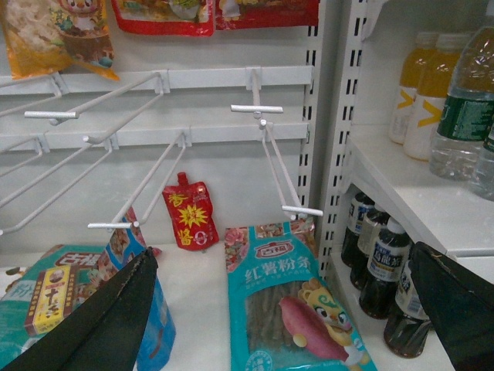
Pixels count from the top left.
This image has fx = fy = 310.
(1) Estimate the sideways and vertical offset of the teal noodle packet from the gripper's line of sight.
Solution: 5.0 centimetres right and 33.2 centimetres down.
